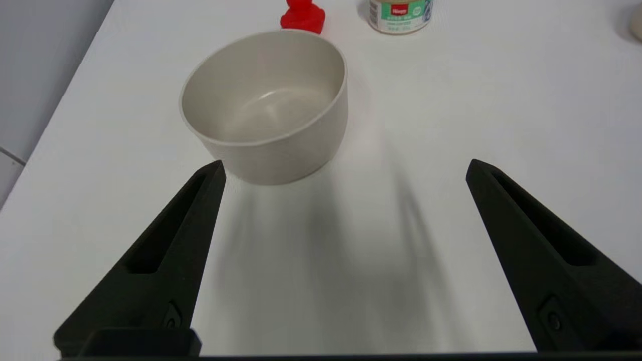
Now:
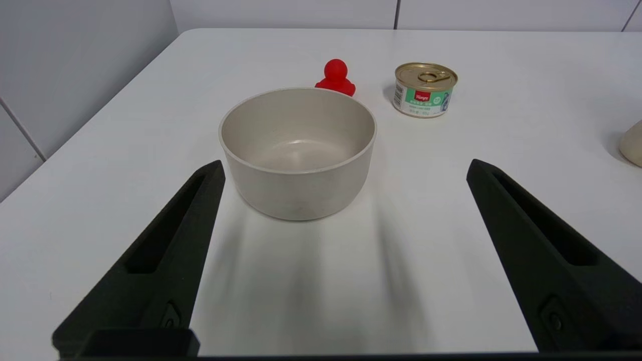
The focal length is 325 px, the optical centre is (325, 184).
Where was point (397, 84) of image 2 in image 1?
[370, 0]
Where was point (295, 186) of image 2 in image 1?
[270, 154]
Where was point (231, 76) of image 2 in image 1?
[189, 25]
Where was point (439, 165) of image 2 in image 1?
[426, 89]
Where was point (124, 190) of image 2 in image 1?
[110, 182]
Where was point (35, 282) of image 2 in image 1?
[54, 288]
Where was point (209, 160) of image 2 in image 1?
[185, 132]
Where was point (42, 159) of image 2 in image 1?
[21, 164]
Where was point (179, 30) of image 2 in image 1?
out of view
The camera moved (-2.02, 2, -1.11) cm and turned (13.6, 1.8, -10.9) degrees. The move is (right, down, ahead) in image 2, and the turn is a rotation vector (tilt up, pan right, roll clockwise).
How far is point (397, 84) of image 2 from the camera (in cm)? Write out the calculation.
Same point in image 1: (370, 0)
Lens distortion: small
Corrected for the turn = (370, 0) rotated by (-13.6, -1.8, 10.9) degrees = (380, 101)
Parallax in x = 380 - 397 = -17 px
Pixels from centre = 380 - 325 = 55 px
Depth = (focal length * move right - pixels from centre * move ahead) / parallax = (325 * (-2.02) - 55 * (-1.11)) / (-17) = (-656.5 - (-61.05)) / (-17) = -595.45 / (-17) = 35.0 cm
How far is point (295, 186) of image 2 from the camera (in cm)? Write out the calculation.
Same point in image 1: (270, 154)
Lens distortion: small
Corrected for the turn = (270, 154) rotated by (-13.6, -1.8, 10.9) degrees = (259, 220)
Parallax in x = 259 - 295 = -36 px
Pixels from centre = 259 - 325 = -66 px
Depth = (focal length * move right - pixels from centre * move ahead) / parallax = (325 * (-2.02) - (-66) * (-1.11)) / (-36) = (-656.5 - 73.26) / (-36) = -729.76 / (-36) = 20.3 cm
